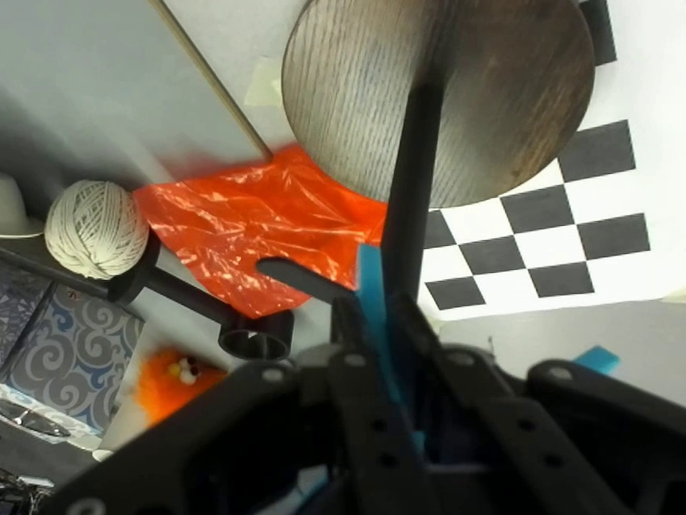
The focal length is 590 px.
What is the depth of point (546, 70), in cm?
30.0
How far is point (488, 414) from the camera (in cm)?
10.0
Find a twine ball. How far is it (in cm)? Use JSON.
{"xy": [95, 229], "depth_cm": 44.0}
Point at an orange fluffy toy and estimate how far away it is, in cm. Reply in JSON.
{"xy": [176, 377], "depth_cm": 67.3}
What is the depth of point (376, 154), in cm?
36.8
